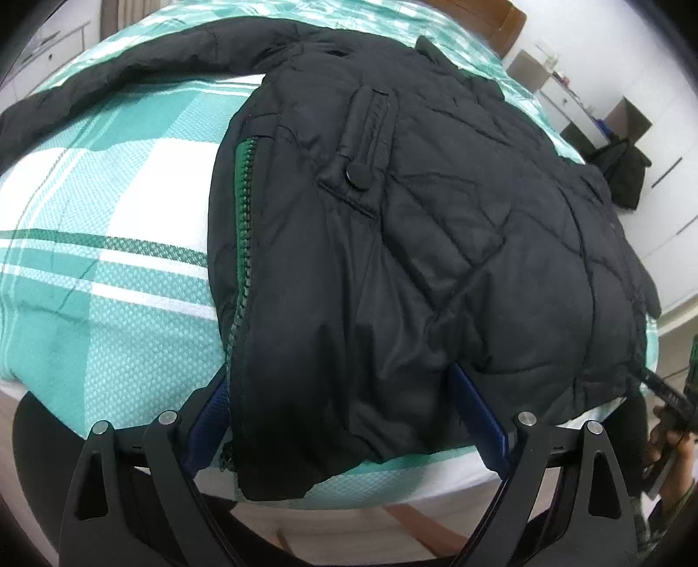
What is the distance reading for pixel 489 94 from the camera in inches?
14.25

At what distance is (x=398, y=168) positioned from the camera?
12.0cm

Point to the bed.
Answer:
[109, 261]

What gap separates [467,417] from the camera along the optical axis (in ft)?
0.271

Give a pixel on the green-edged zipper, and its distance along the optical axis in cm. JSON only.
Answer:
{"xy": [242, 209], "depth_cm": 8.2}

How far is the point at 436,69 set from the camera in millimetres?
305

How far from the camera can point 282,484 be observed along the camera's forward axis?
0.080 metres

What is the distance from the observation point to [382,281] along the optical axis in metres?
0.101

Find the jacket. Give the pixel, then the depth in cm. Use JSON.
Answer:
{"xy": [436, 244], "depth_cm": 11.0}

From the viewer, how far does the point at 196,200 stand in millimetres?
107

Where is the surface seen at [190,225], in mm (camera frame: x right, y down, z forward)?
(-69, -28, 102)

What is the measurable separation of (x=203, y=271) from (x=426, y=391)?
103 mm

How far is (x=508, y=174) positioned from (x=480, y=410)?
0.147 metres

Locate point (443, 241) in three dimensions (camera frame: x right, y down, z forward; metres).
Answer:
(0.042, -0.021, 0.110)

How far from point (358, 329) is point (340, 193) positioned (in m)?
0.054

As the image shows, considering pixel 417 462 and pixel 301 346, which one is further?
pixel 417 462

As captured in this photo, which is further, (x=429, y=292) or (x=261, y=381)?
(x=429, y=292)

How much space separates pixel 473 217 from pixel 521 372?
3.02 inches

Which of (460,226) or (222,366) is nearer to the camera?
(222,366)

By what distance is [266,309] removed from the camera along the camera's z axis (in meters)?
0.076
